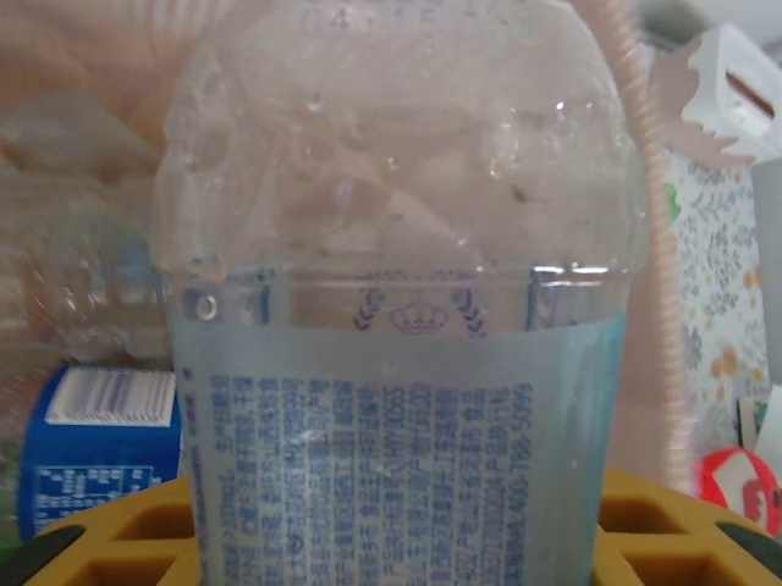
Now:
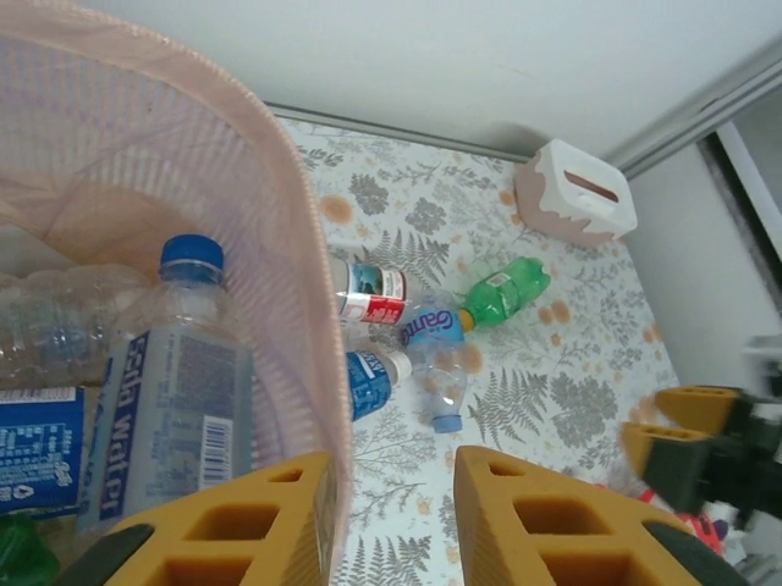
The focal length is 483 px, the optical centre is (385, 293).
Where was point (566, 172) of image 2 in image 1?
[727, 73]
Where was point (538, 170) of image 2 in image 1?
[691, 65]
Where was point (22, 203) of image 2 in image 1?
[92, 63]
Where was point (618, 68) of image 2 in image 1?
out of view
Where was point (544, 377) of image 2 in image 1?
hidden
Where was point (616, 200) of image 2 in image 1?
[772, 116]
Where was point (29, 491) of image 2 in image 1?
hidden
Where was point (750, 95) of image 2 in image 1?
out of view
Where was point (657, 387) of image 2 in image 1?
[744, 338]
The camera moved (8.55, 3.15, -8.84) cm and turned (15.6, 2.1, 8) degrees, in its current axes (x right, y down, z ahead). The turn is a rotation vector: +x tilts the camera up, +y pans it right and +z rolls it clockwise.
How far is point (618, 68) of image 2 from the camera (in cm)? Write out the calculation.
In image 1: out of view, so can't triangulate
Depth by eye ≈ 74.7 cm
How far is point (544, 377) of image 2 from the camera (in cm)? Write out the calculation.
In image 1: hidden, so can't triangulate
Depth by eye ≈ 67.4 cm
